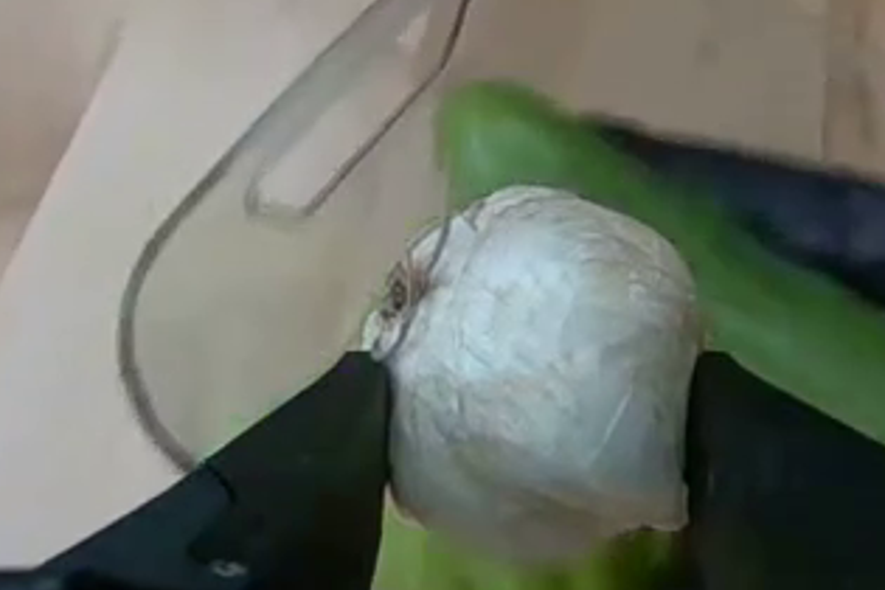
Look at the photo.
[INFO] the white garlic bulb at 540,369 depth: 3.6 inches.
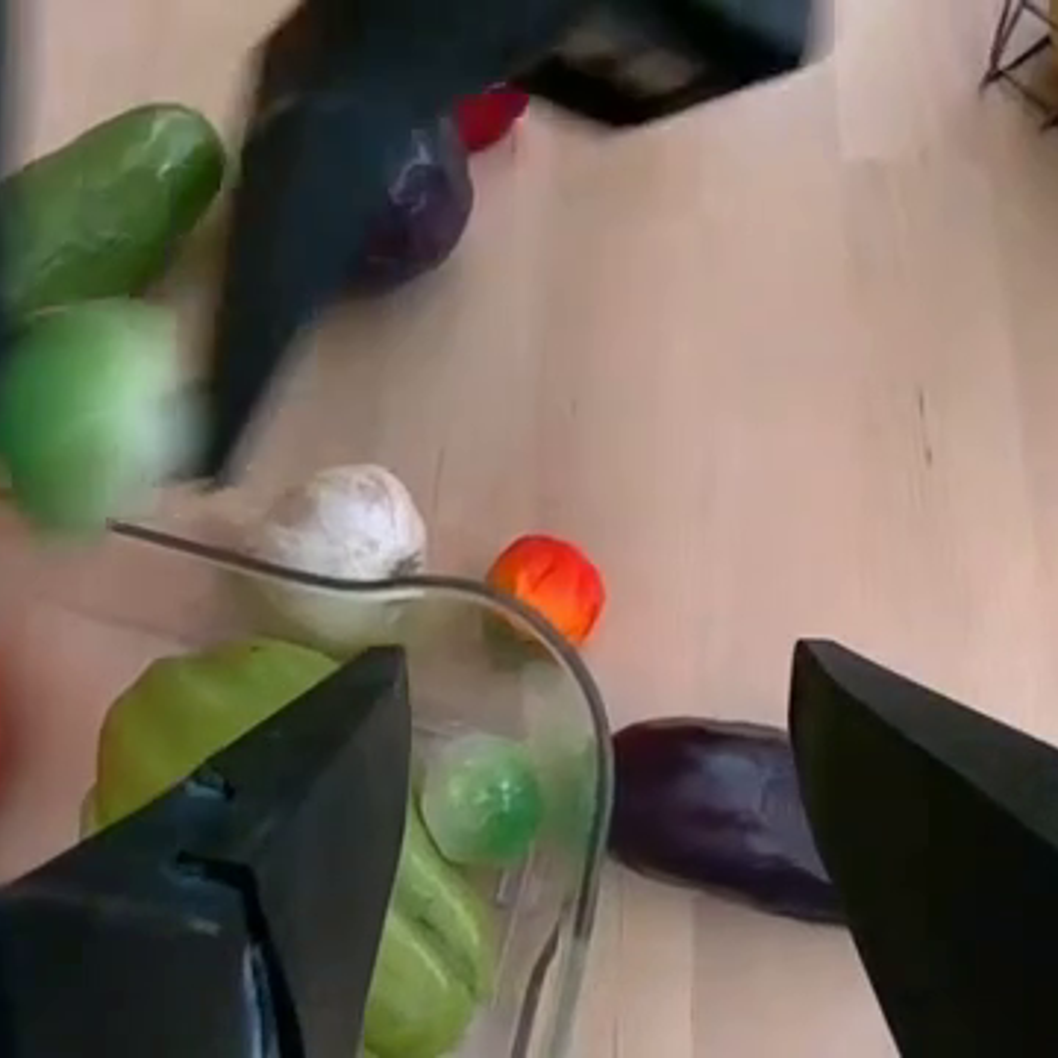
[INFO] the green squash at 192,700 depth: 8.0 inches.
